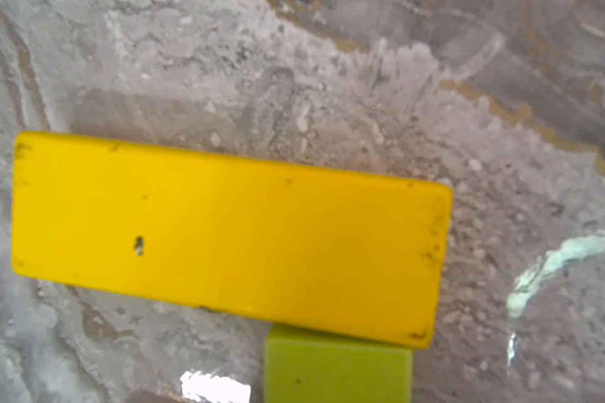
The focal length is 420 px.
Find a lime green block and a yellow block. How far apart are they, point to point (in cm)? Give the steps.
Lime green block: at (336, 384), depth ≈ 8.4 cm
Yellow block: at (303, 246), depth ≈ 8.1 cm
Gap across the image ≈ 2.7 cm
Depth gap = 8.4 - 8.1 = 0.3 cm
Total distance = √(gap across the image² + depth gap²) = √(2.7² + 0.3²) = 2.7 cm
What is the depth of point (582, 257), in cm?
8.9
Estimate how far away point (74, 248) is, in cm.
8.9
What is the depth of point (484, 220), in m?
0.09
